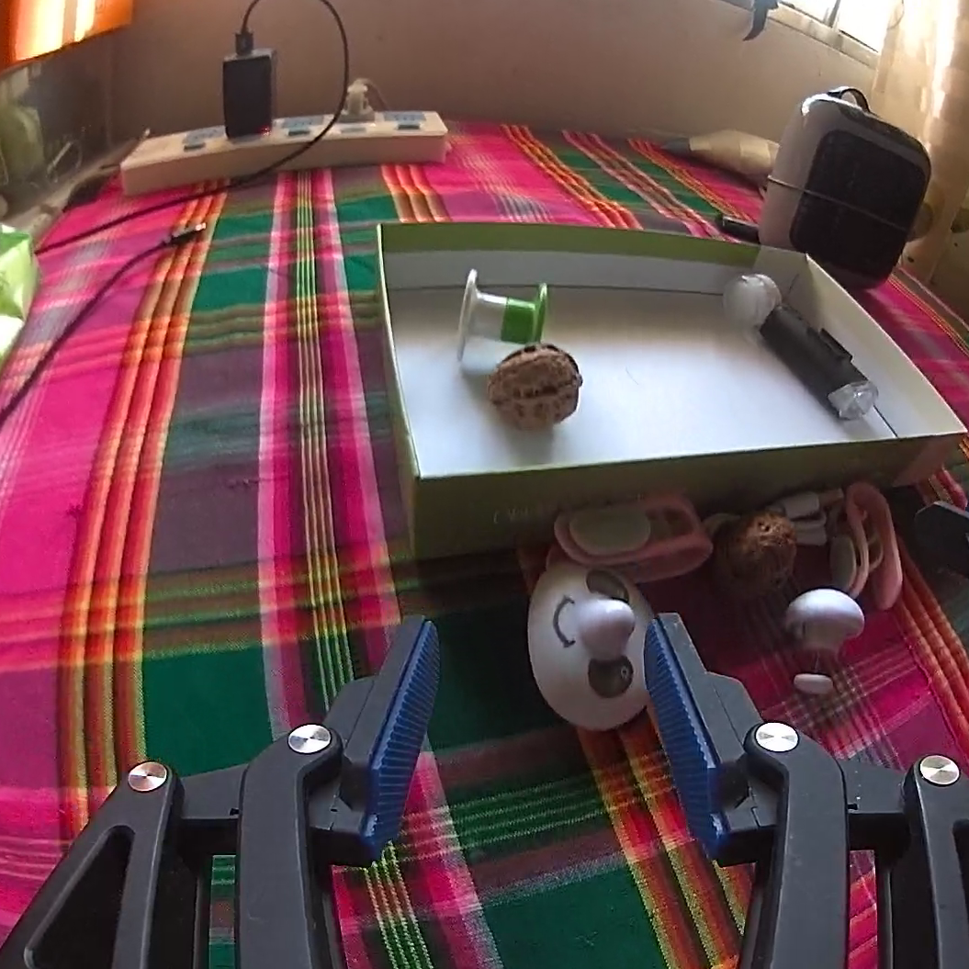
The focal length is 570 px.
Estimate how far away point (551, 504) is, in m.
0.15
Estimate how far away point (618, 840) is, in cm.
11.7
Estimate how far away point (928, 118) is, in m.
0.37
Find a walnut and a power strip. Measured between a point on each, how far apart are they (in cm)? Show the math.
Walnut: at (536, 385), depth ≈ 18.1 cm
Power strip: at (403, 136), depth ≈ 34.7 cm
Gap across the image ≈ 24.2 cm
Depth gap = 34.7 − 18.1 = 16.6 cm
Distance = √(gap across the image² + depth gap²) = √(24.2² + 16.6²) = 29.3 cm
